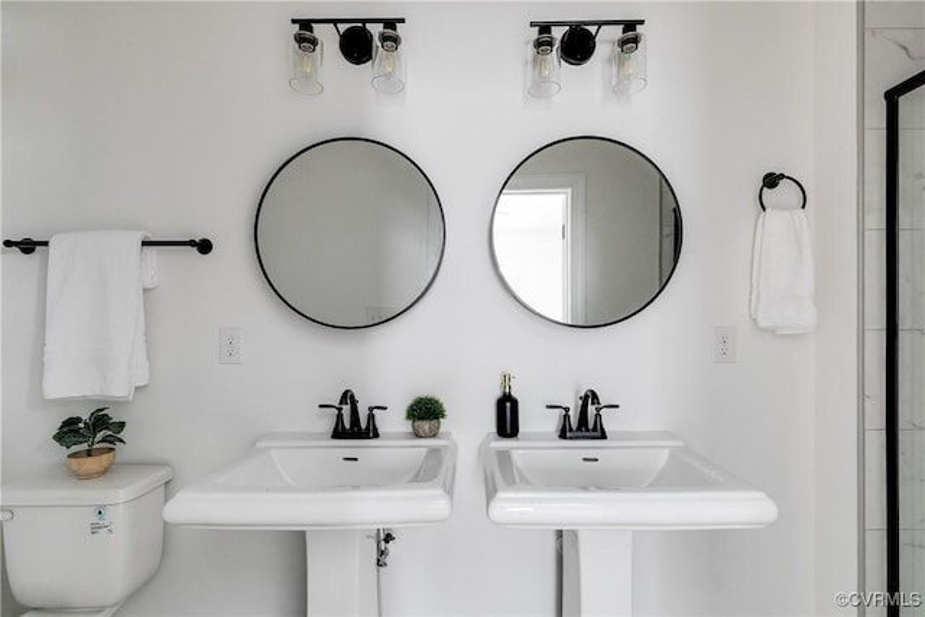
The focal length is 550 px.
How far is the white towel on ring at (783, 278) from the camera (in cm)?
162.7
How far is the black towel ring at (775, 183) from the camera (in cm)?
167.6
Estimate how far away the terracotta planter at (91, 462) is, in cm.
156.7
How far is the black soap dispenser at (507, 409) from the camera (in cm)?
163.6
